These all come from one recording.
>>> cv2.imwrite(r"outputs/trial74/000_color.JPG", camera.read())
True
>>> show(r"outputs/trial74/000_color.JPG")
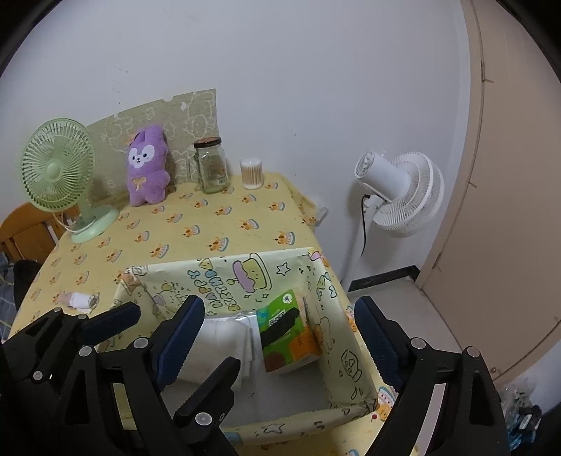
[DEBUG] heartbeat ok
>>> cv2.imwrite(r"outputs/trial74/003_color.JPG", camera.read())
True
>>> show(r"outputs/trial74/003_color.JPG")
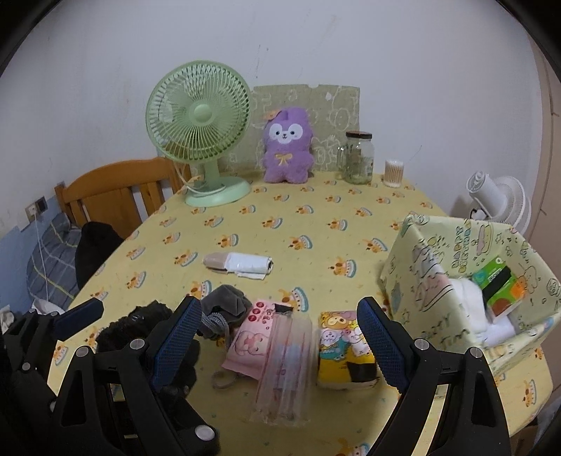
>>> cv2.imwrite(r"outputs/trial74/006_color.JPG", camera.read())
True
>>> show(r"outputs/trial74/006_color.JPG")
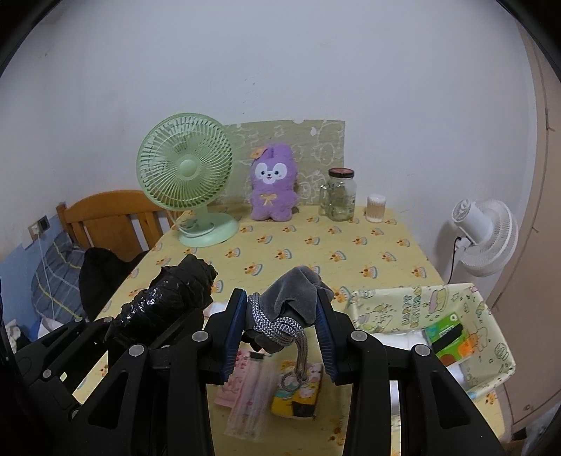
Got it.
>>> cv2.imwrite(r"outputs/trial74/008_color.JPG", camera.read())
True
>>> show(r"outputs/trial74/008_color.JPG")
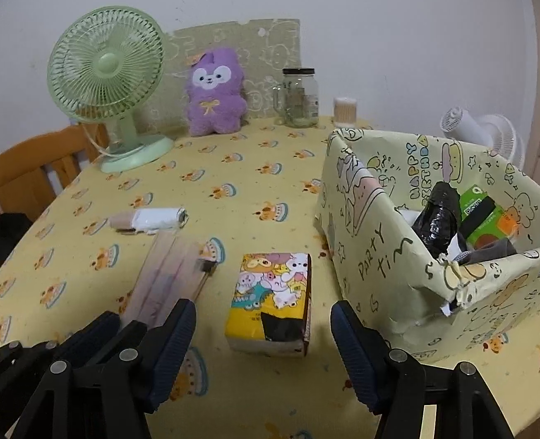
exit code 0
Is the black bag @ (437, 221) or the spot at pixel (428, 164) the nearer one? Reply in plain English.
The black bag @ (437, 221) sits closer.
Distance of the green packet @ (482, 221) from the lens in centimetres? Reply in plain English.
I'd estimate 17.5 centimetres.
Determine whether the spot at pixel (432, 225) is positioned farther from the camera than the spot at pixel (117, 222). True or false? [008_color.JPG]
False.
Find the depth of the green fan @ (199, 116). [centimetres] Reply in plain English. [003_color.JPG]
32.5 centimetres or so.
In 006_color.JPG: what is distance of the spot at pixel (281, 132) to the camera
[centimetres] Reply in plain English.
58.9 centimetres or so.
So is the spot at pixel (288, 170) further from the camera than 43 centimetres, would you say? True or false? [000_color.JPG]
True.
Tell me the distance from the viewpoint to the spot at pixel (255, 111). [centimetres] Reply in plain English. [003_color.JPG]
56.0 centimetres or so.
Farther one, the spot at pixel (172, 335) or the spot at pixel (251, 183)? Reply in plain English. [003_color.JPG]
The spot at pixel (251, 183) is more distant.
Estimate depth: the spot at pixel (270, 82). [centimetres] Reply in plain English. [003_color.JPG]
It's about 50.7 centimetres away.
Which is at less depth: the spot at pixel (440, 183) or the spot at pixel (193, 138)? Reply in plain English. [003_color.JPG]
The spot at pixel (193, 138), I think.
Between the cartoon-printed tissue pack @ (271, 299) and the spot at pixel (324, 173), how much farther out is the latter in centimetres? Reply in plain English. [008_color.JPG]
The spot at pixel (324, 173) is 5.0 centimetres farther back.
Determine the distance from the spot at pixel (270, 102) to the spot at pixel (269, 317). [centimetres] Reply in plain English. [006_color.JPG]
Estimated: 62.1 centimetres.
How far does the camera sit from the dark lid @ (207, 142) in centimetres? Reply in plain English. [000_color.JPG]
46.2 centimetres or so.
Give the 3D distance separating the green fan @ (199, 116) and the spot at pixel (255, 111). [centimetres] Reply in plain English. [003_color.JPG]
Looks like 29.3 centimetres.
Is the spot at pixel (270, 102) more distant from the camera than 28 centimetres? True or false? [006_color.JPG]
True.
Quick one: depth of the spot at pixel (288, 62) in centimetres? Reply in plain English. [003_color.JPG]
About 46.6 centimetres from the camera.
